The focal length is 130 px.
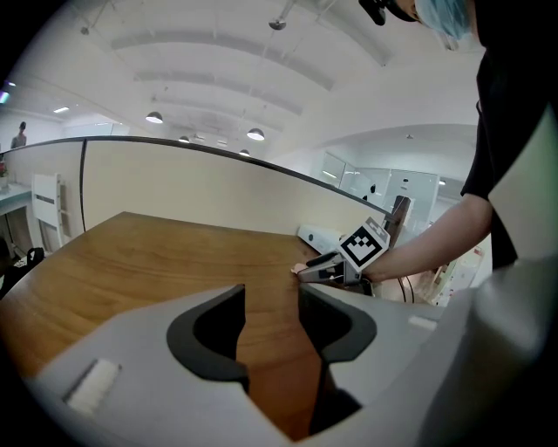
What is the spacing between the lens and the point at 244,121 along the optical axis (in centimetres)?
390.7

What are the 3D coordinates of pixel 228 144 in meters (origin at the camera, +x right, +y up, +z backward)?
(-1.928, 3.100, -4.780)

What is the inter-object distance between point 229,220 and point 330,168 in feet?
13.009

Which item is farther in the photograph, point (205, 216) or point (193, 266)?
point (205, 216)

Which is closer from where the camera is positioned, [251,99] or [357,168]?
[251,99]

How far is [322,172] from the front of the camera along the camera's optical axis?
359.3cm

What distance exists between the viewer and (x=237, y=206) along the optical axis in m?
0.478

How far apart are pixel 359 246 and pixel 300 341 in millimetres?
178

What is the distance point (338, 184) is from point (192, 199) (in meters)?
4.282

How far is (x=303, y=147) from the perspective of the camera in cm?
333.0

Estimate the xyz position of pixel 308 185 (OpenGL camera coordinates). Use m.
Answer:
(0.141, 0.152, -0.557)

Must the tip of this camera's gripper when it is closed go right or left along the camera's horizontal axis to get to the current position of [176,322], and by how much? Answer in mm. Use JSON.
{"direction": "left", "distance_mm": 61}

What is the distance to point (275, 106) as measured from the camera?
325.0cm

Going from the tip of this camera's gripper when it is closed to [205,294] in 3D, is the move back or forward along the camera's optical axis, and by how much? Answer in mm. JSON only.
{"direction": "back", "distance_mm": 24}

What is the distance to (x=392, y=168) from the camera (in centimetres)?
265.4

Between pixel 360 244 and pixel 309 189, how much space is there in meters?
0.406

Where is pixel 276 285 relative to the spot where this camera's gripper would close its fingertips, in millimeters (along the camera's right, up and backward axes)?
(-6, -85, -150)

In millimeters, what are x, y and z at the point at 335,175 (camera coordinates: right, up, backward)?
(1834, 1374, -3761)

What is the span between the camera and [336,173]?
374.2cm

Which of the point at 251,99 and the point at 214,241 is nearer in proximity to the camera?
the point at 214,241

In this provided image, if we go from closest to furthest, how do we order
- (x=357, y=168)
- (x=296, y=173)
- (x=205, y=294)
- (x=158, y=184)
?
1. (x=205, y=294)
2. (x=158, y=184)
3. (x=296, y=173)
4. (x=357, y=168)

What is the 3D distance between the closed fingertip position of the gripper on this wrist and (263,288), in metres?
0.160

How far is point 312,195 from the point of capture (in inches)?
22.86

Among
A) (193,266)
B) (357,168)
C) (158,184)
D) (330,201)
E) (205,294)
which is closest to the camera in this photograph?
(205,294)

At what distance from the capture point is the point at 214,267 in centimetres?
25.9

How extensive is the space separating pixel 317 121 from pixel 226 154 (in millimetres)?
3508

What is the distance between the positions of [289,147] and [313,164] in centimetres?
120.6
